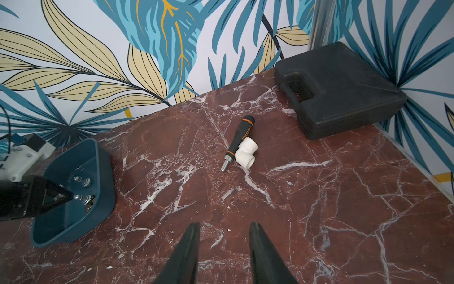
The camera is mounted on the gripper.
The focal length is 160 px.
Viewing the camera frame through a mirror by mistake, on which side of the gripper would the white elbow fitting seem to be, left or right? Return JSON.
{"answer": "left"}

If the flat black case near (338,90) were pushed a little toward the right edge of the frame, would it get farther from the centre? Return JSON.
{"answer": "yes"}

